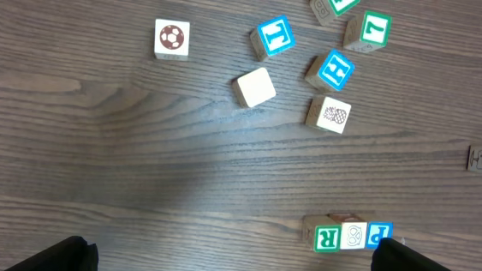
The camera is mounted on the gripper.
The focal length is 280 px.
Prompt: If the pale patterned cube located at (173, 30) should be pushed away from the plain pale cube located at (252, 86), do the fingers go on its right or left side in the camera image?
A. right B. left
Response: A

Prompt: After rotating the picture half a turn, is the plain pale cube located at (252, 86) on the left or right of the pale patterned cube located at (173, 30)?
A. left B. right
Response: A

